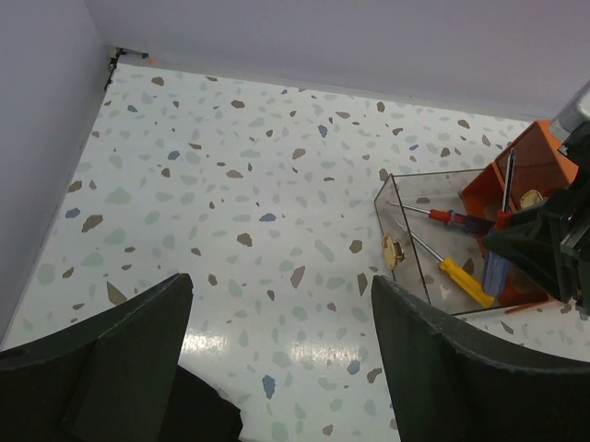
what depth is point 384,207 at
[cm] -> Looks like 42 cm.
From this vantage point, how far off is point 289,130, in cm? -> 49 cm from the camera.
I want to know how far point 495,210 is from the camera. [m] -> Approximately 0.47 m.
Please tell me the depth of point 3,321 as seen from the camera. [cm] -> Estimated at 36 cm.
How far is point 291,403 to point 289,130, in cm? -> My estimate is 33 cm.
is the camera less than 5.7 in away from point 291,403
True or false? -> False
